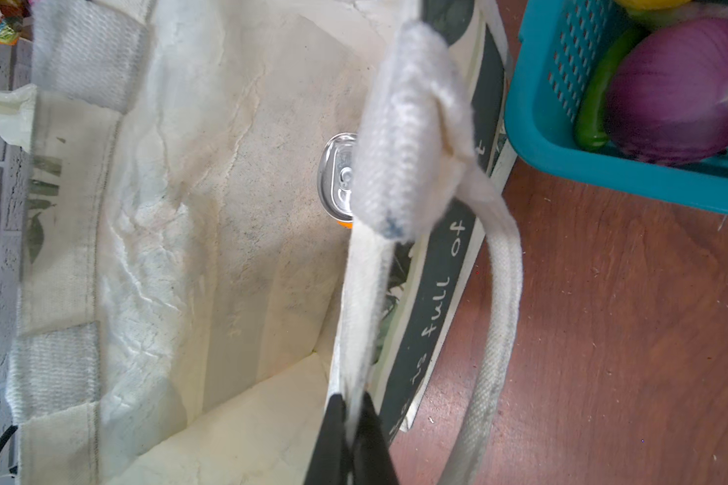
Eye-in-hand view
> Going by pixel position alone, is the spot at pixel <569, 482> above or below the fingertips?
below
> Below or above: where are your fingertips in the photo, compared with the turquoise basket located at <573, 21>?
below
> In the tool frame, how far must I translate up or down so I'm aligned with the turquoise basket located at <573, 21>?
9.8 cm up
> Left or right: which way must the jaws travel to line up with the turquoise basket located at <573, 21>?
right
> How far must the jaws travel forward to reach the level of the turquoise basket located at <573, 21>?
15.6 cm
